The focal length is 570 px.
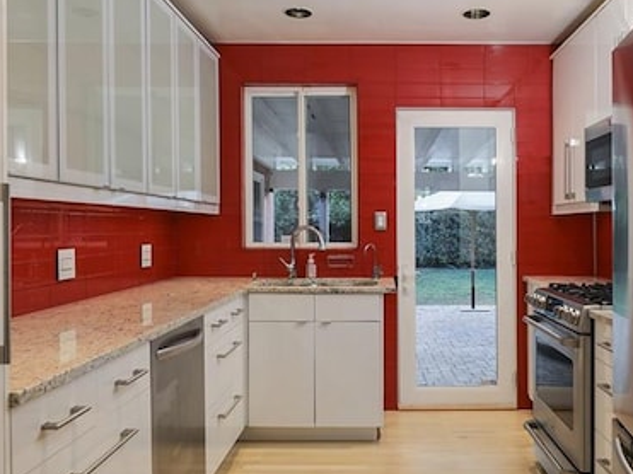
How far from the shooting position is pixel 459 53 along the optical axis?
3.88 metres

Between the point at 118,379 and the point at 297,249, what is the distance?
234 centimetres

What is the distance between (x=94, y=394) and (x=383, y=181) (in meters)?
2.69

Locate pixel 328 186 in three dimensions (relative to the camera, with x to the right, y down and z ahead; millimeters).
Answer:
(94, -355, 4076)

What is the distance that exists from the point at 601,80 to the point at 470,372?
2.08 meters

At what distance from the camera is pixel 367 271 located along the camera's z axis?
3.95 metres

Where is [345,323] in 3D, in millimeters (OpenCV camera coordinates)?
(177, 506, 3356)

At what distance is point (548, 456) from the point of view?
2578mm

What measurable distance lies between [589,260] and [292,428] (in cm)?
226

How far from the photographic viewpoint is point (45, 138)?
6.29ft

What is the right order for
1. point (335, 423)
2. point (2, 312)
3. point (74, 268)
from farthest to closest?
point (335, 423) → point (74, 268) → point (2, 312)

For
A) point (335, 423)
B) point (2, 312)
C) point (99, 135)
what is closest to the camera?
point (2, 312)

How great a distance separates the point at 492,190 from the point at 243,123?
1792 millimetres

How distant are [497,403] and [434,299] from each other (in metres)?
0.84

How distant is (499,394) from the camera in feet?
12.6

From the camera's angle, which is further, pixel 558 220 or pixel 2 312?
pixel 558 220

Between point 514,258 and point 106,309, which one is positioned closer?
point 106,309

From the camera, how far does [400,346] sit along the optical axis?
3.91 metres

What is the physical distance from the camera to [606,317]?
2151 mm

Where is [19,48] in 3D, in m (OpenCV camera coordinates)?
(-0.86, -0.55, 1.77)

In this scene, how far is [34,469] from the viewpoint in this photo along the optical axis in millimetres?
1328

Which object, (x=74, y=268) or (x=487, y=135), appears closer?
(x=74, y=268)

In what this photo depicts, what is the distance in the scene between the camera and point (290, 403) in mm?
3382
